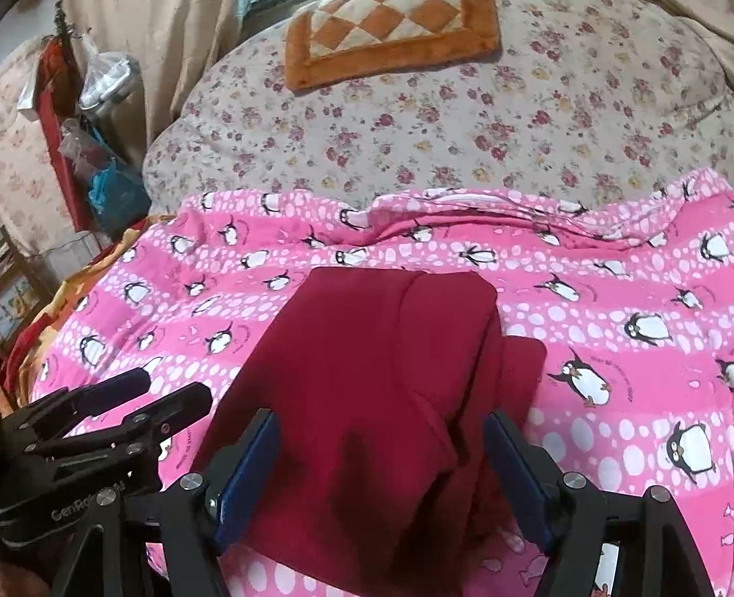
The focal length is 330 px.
### Which is further off, the surface at (376, 63) or the surface at (612, 429)?
surface at (376, 63)

### Report the depth value at the surface at (364, 149). I need it in cm.
51.4

### Checking: how far is the surface at (399, 421) from the surface at (343, 579), in cm?
8.9

### What is the direct line distance between the surface at (364, 149) and the surface at (598, 100), in cm?
41.6

### distance from camera to the surface at (343, 579), in cm?
11.0

### Say how far the surface at (376, 63) is from the surface at (248, 498). I need it in cm.
60.9

### Does the surface at (248, 498) lie beyond 6 cm of the camera? Answer yes or no.
yes

